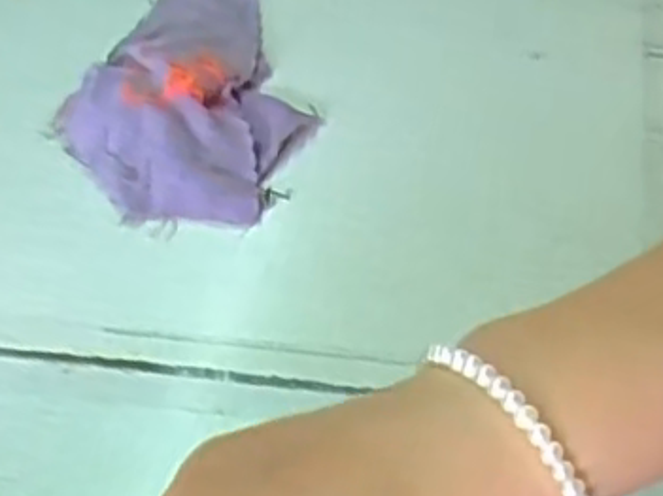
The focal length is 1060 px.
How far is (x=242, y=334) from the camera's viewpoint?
0.579 m

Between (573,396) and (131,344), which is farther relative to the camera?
(131,344)

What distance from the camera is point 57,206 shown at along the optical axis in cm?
65.6

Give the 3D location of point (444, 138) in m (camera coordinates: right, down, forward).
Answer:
(0.073, -0.070, 0.676)

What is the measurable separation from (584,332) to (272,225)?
0.395 m

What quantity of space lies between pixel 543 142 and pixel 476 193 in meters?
0.060

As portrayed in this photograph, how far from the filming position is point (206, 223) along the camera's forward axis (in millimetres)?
632

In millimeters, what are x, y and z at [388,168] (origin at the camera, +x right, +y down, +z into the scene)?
(35, -49, 660)

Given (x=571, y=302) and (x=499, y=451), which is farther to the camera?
(x=571, y=302)

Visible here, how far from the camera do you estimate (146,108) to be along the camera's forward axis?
2.162 feet

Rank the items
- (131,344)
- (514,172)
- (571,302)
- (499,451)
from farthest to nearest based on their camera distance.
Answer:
(514,172) → (131,344) → (571,302) → (499,451)

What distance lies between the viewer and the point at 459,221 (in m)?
0.626

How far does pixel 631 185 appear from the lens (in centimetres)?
63.1

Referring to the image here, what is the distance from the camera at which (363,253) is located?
2.014 ft

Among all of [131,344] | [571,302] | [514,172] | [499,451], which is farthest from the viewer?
[514,172]

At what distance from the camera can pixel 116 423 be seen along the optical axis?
0.552m

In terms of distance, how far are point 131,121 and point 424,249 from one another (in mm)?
195

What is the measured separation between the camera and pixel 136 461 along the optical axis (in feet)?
1.763

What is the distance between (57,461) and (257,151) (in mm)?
221

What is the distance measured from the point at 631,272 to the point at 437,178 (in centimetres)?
39.1

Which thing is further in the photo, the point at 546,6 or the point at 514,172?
the point at 546,6

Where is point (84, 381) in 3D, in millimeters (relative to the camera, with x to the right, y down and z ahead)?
(-125, 68, 569)

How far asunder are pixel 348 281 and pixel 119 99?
0.188 m
